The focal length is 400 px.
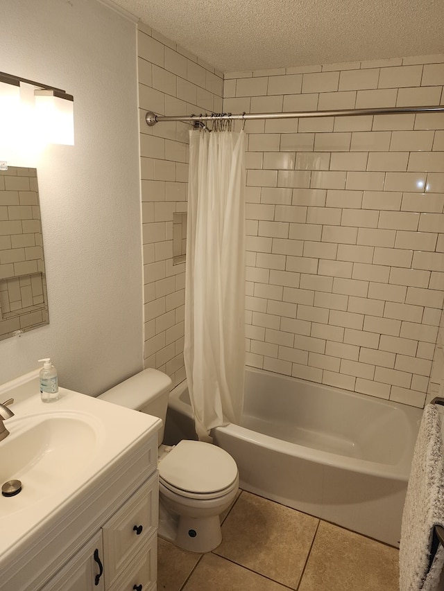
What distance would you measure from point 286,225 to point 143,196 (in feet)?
3.52

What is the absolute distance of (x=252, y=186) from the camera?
9.24 ft

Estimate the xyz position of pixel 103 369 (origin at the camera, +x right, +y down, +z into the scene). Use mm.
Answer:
(-580, 364, 1983)

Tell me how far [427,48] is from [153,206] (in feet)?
5.45

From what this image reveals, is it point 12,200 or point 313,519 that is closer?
point 12,200

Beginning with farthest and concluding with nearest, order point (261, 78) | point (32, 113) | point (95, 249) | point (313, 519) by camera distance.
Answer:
point (261, 78), point (313, 519), point (95, 249), point (32, 113)

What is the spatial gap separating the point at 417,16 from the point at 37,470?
7.56 feet

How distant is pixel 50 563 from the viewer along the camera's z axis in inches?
41.1

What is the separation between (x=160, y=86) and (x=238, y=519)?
2.35m

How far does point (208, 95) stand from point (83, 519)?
2.40 m

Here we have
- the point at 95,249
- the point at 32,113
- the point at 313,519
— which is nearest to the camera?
the point at 32,113

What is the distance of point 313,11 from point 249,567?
99.0 inches

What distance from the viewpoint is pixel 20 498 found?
122 centimetres

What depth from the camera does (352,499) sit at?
2.11 meters

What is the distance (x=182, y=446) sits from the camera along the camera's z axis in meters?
2.10

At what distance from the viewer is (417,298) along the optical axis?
2.47 metres

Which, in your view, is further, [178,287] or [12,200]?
[178,287]

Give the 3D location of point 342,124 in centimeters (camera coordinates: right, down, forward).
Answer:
(74, -105, 247)

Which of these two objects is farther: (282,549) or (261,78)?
(261,78)

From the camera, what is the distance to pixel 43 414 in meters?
1.45

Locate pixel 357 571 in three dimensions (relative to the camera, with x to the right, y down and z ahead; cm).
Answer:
(65, 132, 193)

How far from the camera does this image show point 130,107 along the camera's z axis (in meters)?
1.92

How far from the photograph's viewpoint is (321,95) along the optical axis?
2.50m
